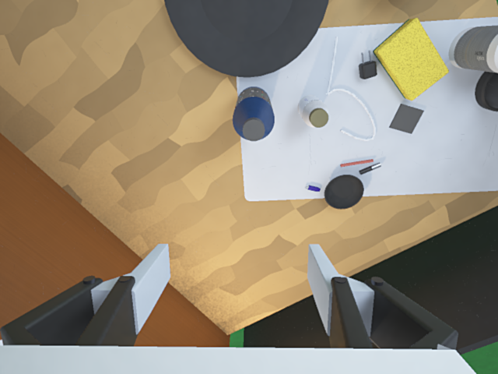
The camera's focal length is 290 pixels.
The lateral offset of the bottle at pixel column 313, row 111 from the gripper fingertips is 104 mm to the right.
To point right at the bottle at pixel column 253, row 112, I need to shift 6 mm to the right and 92 mm up.
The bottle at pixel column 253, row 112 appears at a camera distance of 407 mm.
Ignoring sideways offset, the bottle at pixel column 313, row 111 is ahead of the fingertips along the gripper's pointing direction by 332 mm.
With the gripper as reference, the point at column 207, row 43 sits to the left.
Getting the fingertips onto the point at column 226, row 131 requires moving 50 mm to the left, 61 mm up and 440 mm forward.
